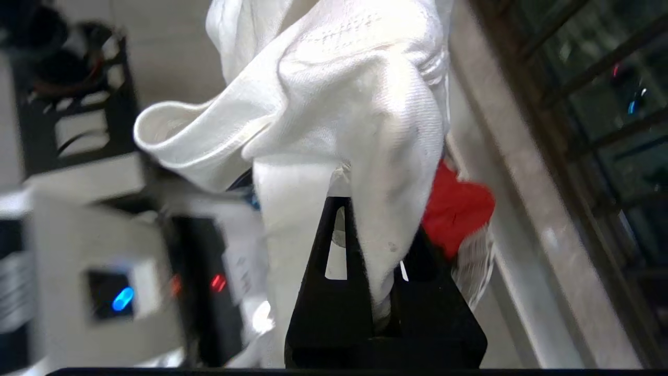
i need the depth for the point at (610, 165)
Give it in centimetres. Around 68.5 centimetres
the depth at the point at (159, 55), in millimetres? Around 1126 millimetres
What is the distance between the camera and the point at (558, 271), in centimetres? Around 71.4 centimetres
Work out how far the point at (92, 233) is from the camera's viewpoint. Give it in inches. Around 11.5 inches
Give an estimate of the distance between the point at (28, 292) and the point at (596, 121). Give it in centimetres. Around 89.7 centimetres
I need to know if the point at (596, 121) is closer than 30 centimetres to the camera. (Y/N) N
